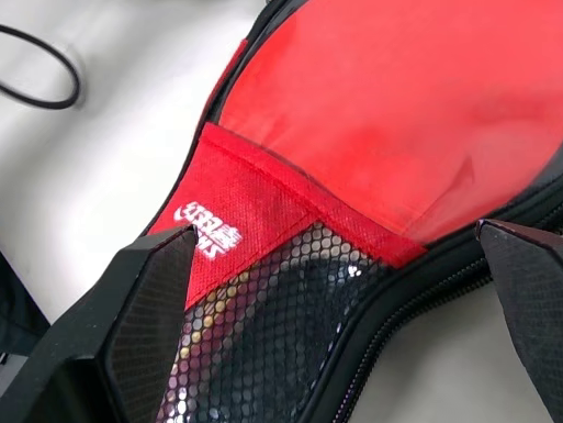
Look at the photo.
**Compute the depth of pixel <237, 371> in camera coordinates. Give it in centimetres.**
14.6

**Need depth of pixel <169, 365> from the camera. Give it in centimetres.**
8.5

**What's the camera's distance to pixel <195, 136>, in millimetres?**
211

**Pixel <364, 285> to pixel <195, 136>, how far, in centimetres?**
11.7

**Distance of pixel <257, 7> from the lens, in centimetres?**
25.6

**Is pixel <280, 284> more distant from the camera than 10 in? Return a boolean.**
False

